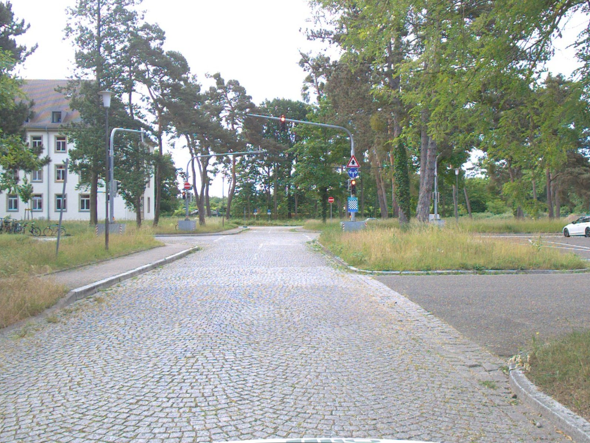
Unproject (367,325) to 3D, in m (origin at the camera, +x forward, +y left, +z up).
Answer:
(8.55, -1.04, -1.42)

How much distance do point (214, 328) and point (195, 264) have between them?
11446 mm

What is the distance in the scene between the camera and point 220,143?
56.7 m

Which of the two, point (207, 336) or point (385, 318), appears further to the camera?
point (385, 318)

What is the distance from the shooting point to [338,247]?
25073mm

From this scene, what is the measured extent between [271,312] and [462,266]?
8711mm

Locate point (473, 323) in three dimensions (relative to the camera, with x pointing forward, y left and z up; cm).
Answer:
(865, -260, -141)

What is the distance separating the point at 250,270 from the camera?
16.3m

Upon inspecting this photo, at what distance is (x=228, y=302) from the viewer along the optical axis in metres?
10.4

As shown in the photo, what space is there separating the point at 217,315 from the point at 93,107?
42216mm

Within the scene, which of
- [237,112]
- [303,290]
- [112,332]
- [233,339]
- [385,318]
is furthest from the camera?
[237,112]

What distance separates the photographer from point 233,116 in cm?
7630

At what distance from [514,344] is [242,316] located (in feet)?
12.6

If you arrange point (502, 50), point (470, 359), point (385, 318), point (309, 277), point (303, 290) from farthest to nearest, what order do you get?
point (309, 277) > point (303, 290) > point (385, 318) > point (470, 359) > point (502, 50)

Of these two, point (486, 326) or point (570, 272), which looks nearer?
point (486, 326)

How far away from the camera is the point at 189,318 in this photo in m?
8.75

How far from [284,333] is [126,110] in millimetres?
47749

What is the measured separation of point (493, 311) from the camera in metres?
9.62

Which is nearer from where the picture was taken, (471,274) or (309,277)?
(309,277)

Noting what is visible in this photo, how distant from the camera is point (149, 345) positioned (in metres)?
7.08

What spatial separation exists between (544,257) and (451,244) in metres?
2.66

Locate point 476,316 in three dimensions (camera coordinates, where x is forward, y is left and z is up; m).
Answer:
(9.17, -2.80, -1.40)

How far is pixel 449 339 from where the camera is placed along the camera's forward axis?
776cm
